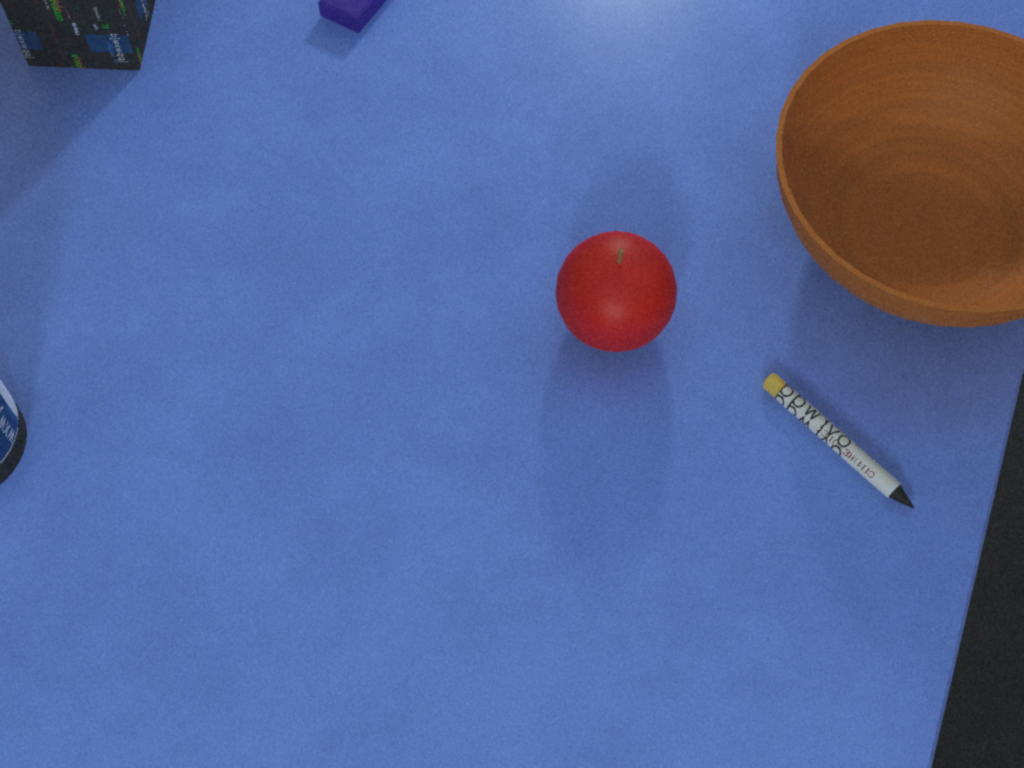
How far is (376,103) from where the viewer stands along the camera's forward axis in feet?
2.79

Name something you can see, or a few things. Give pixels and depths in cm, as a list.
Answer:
- pen (836, 439): 73.8 cm

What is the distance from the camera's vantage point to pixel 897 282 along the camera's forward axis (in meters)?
0.79

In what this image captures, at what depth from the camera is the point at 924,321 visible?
0.73 meters

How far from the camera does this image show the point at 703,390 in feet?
2.50

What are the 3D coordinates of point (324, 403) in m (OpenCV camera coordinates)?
(-0.097, 0.010, 0.758)

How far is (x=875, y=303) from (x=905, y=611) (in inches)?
6.00

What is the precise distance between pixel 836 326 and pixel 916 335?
42 millimetres

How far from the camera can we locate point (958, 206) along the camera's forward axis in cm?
81.0

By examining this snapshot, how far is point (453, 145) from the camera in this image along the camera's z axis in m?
0.83

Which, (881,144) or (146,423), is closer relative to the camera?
(146,423)

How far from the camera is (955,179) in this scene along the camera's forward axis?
0.82 meters

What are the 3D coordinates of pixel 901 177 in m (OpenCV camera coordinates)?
(0.218, -0.116, 0.819)

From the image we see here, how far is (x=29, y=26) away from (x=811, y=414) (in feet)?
1.60

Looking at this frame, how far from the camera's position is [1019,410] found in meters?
1.58

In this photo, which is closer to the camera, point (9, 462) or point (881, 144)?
point (9, 462)

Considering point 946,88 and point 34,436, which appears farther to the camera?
point 946,88

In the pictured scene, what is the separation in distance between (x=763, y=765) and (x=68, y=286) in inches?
17.29
